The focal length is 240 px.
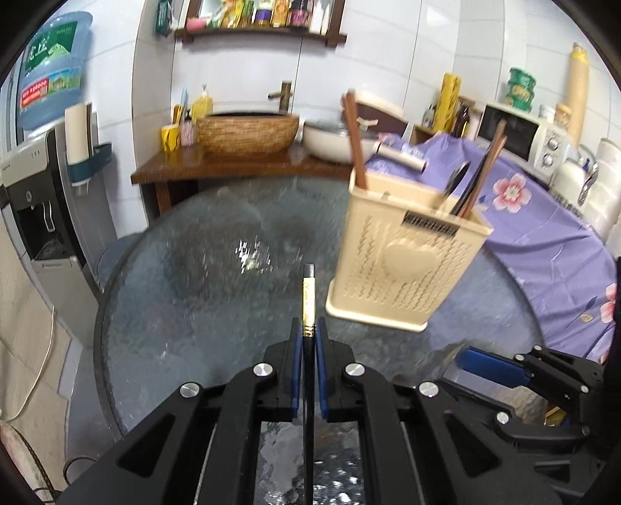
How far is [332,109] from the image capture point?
3.329 feet

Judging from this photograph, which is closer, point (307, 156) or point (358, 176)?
point (358, 176)

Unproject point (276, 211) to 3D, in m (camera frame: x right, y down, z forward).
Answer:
(-0.068, -0.104, 0.471)

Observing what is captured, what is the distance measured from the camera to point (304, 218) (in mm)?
460

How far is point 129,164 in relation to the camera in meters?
0.61

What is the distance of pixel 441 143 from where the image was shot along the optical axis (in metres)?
0.91

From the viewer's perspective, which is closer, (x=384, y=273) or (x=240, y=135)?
(x=384, y=273)

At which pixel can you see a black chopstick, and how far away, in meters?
(308, 299), 0.125 meters

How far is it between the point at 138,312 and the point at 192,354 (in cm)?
10.2

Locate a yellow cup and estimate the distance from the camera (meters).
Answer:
[169, 138], 0.771 meters

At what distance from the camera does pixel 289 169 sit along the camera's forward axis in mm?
712

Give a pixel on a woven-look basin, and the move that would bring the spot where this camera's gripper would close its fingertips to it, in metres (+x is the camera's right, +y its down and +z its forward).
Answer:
(248, 131), offset (-0.191, -0.440, 0.511)

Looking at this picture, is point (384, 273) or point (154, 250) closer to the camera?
point (384, 273)

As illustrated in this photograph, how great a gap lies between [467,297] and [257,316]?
336 mm

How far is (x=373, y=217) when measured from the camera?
194mm

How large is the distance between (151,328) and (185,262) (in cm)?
12.1

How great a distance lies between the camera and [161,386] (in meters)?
0.18

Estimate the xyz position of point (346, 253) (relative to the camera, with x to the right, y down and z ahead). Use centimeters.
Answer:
(3.5, -0.8, 22.6)

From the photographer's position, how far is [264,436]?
16.6 cm
